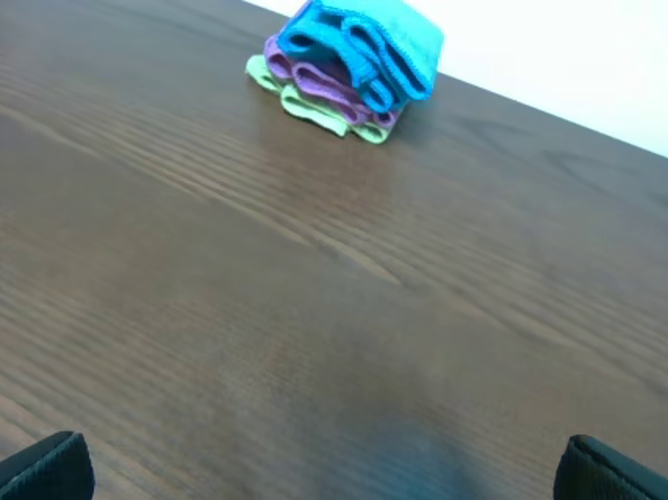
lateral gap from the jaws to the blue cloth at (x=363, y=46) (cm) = 3 right
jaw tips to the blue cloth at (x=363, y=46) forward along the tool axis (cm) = 32
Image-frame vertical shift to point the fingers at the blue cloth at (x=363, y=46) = up
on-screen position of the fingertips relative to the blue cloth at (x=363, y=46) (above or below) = below
